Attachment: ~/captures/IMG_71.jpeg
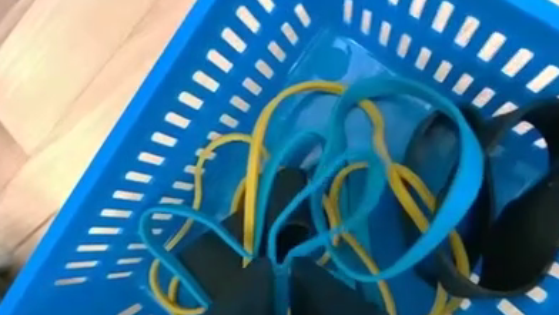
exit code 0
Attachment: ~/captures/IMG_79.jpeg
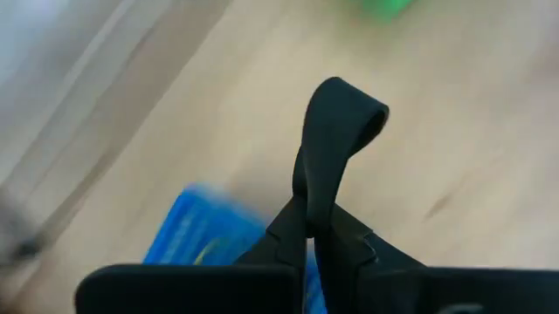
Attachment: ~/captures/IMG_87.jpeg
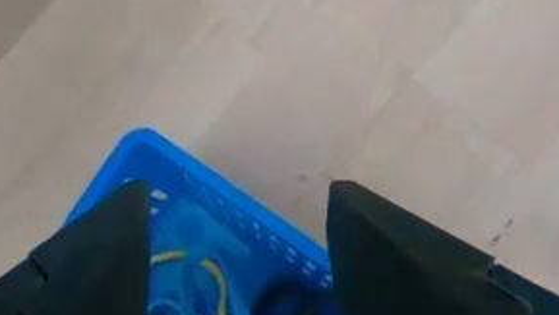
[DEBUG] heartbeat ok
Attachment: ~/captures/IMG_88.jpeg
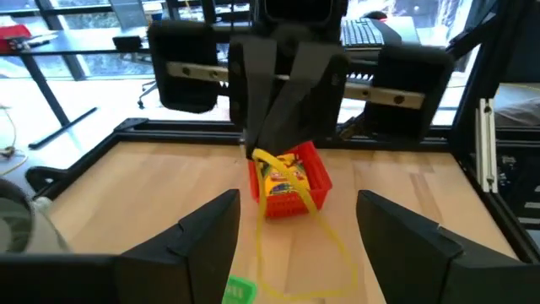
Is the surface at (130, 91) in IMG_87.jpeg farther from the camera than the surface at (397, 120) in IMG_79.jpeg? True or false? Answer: True
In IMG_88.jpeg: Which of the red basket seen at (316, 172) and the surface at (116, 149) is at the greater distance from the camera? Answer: The surface at (116, 149)
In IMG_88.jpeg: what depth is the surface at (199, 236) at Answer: 6.6 cm
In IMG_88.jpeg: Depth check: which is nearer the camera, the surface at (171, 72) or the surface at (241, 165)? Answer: The surface at (171, 72)
